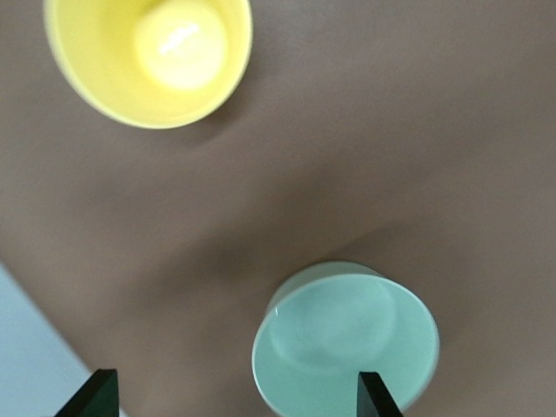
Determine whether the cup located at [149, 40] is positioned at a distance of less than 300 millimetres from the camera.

Yep.

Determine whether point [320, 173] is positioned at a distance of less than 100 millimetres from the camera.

Nope.

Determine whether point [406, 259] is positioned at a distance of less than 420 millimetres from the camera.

Yep.

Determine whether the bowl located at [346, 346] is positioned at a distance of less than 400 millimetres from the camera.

Yep.

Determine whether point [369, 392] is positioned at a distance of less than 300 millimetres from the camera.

Yep.

